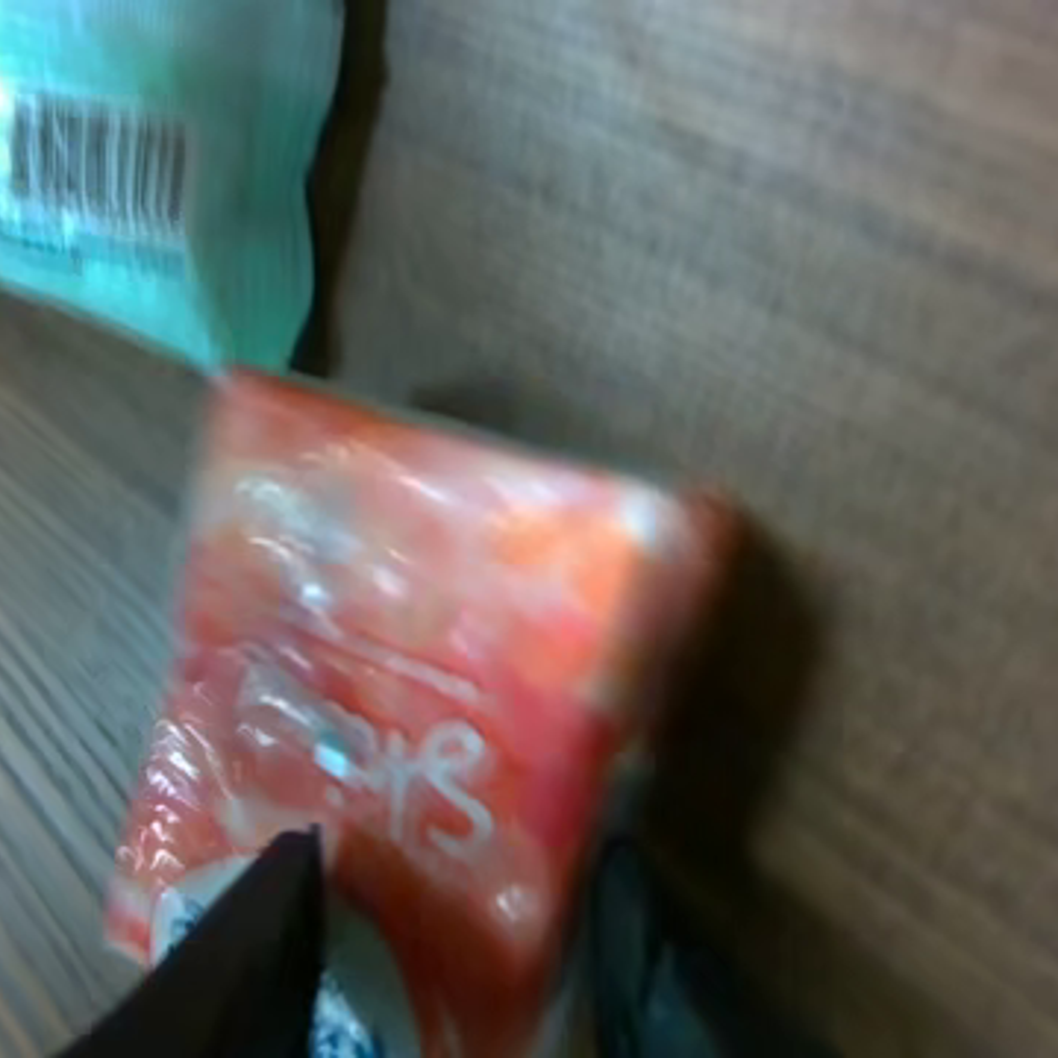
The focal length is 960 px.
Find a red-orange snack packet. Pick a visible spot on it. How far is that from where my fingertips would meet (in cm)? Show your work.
Where the fingertips would meet: at (456, 876), depth ≈ 9.5 cm
Red-orange snack packet: at (445, 586), depth ≈ 8.8 cm
Forward = object depth - fingertip depth = 8.8 - 9.5 = -0.7 cm
Right of the fingertips ≈ -0.1 cm
Down from the fingertips ≈ -2.9 cm
Straight-line distance = sqrt(forward^2 + right^2 + down^2) = sqrt((-0.7)^2 + (-0.1)^2 + (-2.9)^2) = 3.0 cm
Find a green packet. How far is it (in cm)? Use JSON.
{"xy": [60, 145], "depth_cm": 12.2}
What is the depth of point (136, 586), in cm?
15.2
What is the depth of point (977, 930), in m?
0.091
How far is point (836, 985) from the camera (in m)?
0.097
